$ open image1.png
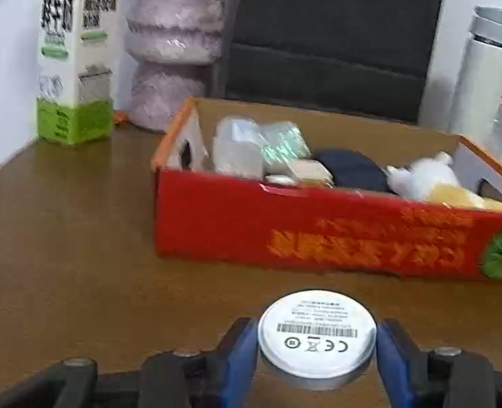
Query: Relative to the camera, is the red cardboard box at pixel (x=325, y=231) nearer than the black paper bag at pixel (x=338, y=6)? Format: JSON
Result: {"estimate": true}
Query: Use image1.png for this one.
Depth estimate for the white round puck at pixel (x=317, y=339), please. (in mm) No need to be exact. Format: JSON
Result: {"estimate_mm": 143}
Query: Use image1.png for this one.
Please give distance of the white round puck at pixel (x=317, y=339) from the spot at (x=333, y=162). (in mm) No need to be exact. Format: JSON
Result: {"estimate_mm": 374}
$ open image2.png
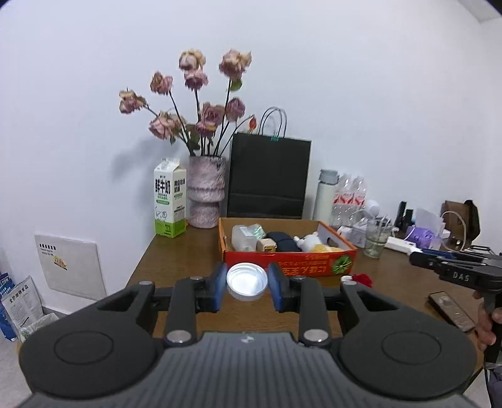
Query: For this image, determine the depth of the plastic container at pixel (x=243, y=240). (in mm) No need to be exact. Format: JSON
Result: {"estimate_mm": 569}
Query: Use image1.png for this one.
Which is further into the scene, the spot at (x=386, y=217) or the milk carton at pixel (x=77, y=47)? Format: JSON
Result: {"estimate": "milk carton at pixel (x=77, y=47)"}
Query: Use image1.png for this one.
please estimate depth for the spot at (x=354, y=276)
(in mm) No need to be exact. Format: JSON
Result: {"estimate_mm": 372}
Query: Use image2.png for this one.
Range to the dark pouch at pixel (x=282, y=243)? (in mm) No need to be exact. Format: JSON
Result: {"estimate_mm": 624}
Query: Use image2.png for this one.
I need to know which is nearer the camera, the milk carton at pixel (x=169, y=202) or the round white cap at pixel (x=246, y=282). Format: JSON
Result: {"estimate": "round white cap"}
